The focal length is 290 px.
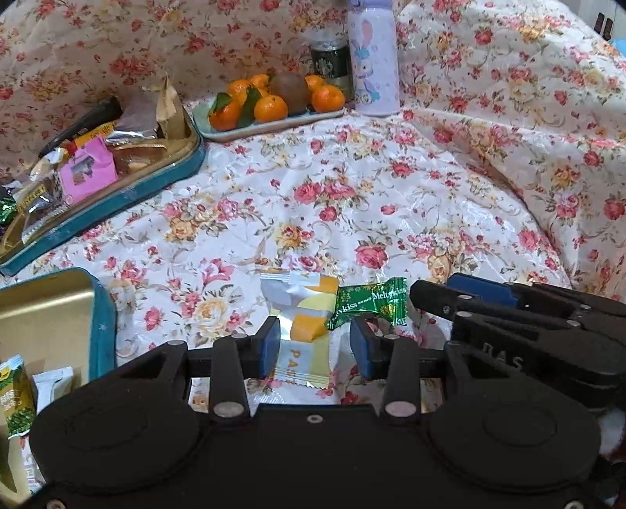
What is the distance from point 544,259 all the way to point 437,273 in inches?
5.11

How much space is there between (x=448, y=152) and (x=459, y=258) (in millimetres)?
157

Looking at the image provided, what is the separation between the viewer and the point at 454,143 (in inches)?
12.59

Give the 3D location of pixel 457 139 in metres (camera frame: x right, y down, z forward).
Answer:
(0.172, -0.141, 0.308)

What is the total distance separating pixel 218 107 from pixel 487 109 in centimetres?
31.7

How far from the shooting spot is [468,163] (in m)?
0.302

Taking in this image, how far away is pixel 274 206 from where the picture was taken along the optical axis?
9.91 inches

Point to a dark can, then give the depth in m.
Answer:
(329, 63), 0.347 m

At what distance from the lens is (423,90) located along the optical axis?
0.346 meters

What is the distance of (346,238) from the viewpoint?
0.766 feet

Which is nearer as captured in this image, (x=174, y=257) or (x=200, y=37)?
(x=174, y=257)

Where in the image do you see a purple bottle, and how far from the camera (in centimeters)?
(374, 59), 30.5 centimeters

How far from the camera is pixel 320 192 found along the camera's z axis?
0.877 feet

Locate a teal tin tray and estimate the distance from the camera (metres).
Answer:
(157, 184), 0.258 metres

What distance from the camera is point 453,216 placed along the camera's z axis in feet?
0.821

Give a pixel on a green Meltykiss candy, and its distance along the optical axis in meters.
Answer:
(368, 304), 0.183 meters

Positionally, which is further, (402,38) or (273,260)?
(402,38)

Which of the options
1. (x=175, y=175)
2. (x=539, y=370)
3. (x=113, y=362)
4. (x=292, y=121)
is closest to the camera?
(x=539, y=370)

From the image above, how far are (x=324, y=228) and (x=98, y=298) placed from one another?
0.615 ft

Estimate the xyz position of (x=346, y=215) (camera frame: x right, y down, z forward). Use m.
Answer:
(0.025, -0.034, 0.248)

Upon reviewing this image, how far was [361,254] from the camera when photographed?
223 mm
